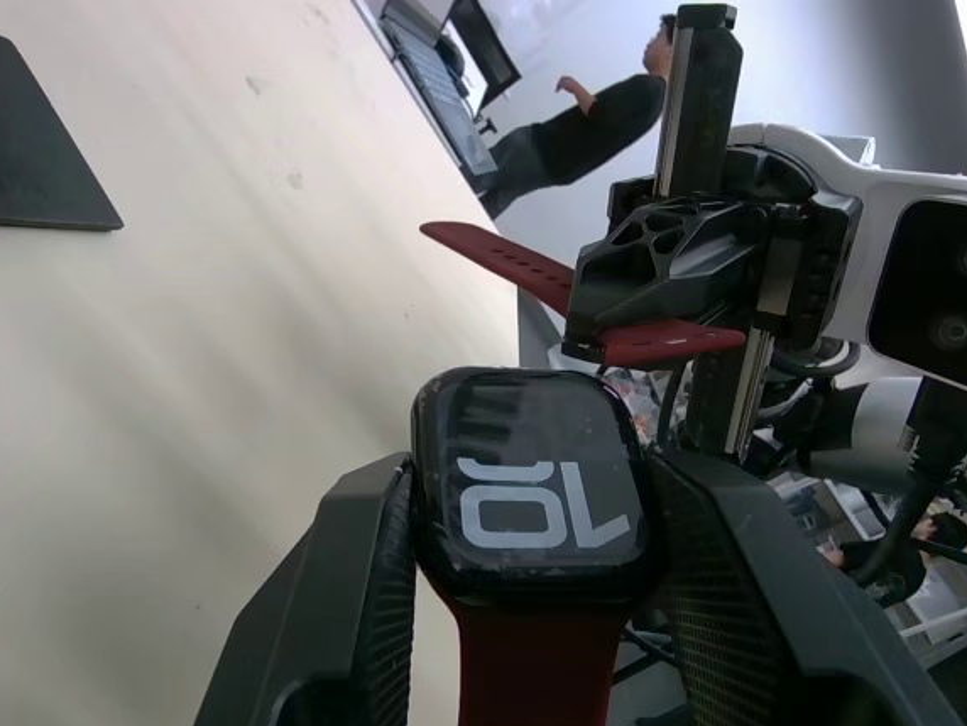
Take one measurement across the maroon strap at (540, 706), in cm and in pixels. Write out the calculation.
Real size ≈ 2.0 cm
Edge pixels: (460, 706), (606, 706)
Size in the image = 606 - 460 = 146 px
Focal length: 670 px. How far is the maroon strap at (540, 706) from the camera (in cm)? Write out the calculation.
Distance from the camera = focal length × real size / size in the image = 670 × 2.0 / 146 = 9.2 cm
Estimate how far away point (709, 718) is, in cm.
7.4
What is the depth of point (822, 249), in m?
0.130
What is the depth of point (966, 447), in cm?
16.5
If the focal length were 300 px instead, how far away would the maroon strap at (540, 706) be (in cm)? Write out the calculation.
Distance from the camera = focal length × real size / size in the image = 300 × 2.0 / 146 = 4.1 cm
